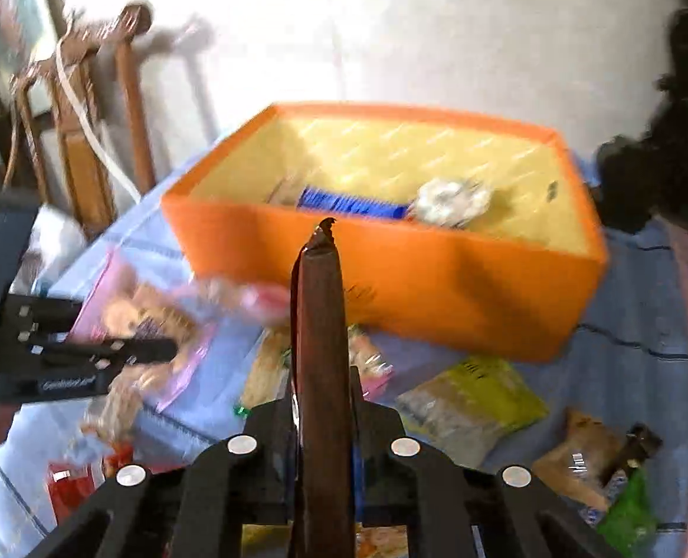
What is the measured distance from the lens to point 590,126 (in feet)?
1.25

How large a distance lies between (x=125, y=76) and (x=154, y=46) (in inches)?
6.83

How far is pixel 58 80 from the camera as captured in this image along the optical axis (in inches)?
21.04

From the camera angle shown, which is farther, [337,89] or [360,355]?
[337,89]

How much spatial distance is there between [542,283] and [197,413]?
0.27 meters

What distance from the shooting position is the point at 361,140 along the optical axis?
40.4cm

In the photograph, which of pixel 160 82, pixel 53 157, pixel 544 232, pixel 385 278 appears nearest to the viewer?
pixel 385 278

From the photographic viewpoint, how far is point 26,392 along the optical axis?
0.13 metres

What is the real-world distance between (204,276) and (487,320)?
248mm

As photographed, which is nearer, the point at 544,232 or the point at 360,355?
the point at 360,355

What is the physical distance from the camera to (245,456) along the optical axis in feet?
0.24

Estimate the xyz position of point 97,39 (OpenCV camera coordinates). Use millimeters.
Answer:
(-417, -422, 419)

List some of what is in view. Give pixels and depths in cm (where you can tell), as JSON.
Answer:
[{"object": "orange box", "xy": [441, 284], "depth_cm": 23.5}, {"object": "wooden chair", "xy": [84, 176], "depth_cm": 65.7}, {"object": "blue packet", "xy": [353, 204]}, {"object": "yellow-green packet", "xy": [475, 402], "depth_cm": 23.2}, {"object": "long dark brown snack bar", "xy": [319, 355], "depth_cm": 9.7}]

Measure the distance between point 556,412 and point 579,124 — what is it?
380 mm

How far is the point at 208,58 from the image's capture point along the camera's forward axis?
1.775ft

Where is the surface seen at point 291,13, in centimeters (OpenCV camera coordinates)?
(-7.3, -39.9, 43.8)

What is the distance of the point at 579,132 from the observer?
396 millimetres

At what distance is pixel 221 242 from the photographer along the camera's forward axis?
10.88 inches
